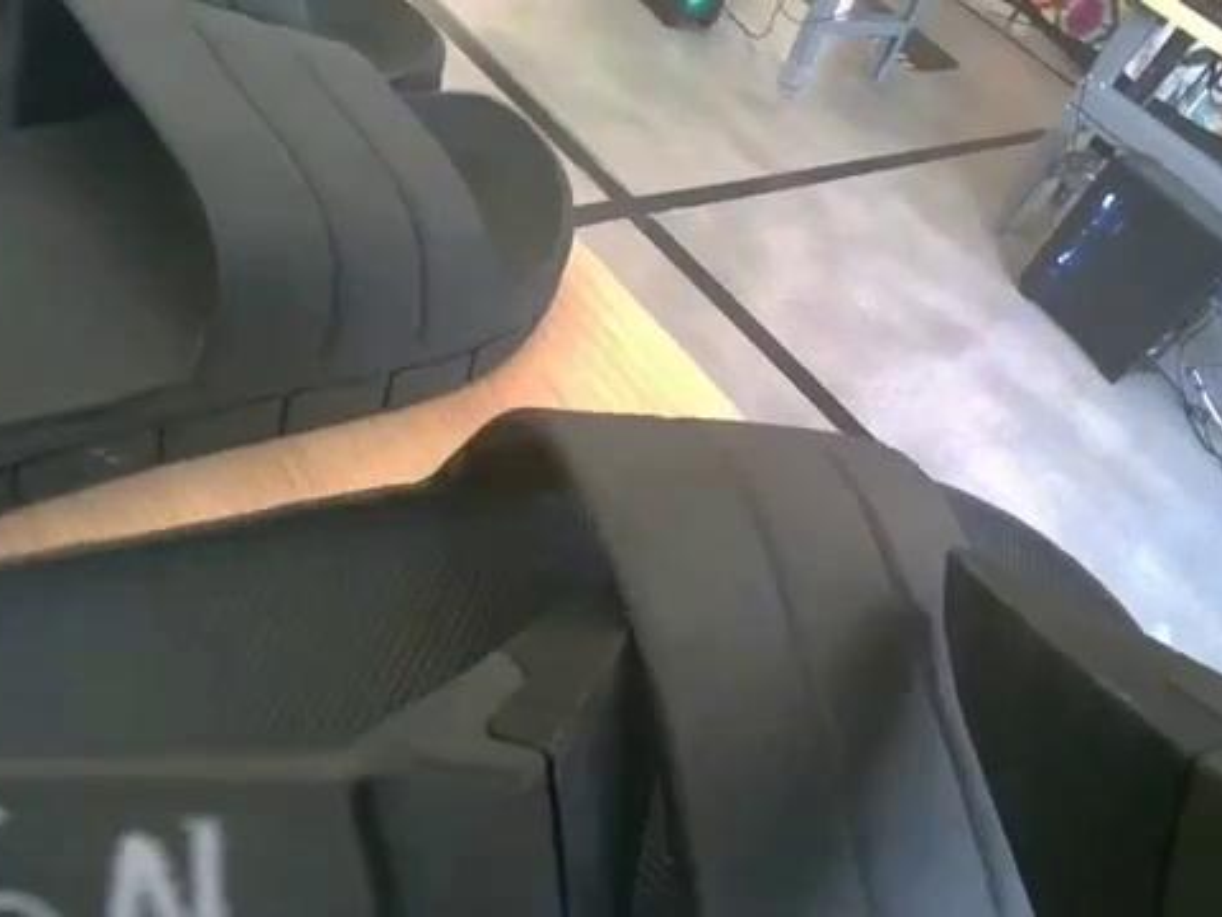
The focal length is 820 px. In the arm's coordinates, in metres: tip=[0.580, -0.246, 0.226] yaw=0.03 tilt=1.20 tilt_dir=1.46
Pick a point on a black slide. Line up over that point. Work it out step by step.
Black slide: at (737, 587)
Where the gripper would land: (813, 592)
Offset right in the image: about -0.013 m
Offset up in the image: about -0.008 m
Image right, in the arm's axes = (cos(yaw), sin(yaw)) = (cos(0.03), sin(0.03)) = (1.000, 0.030)
Image up, in the arm's axes = (-sin(yaw), cos(yaw)) = (-0.030, 1.000)
Move = offset right * image right + offset up * image up = -0.013 * (1.000, 0.030) + (-0.008) * (-0.030, 1.000) = (-0.013, -0.008) m
New position = tip + move = (0.580, -0.246) + (-0.013, -0.008) = (0.567, -0.254) m
Length of the move = sqrt((-0.013)^2 + (-0.008)^2) = 0.015 m
Lined up to begin with (within 0.02 m)? 0.015 < 0.02, so yes
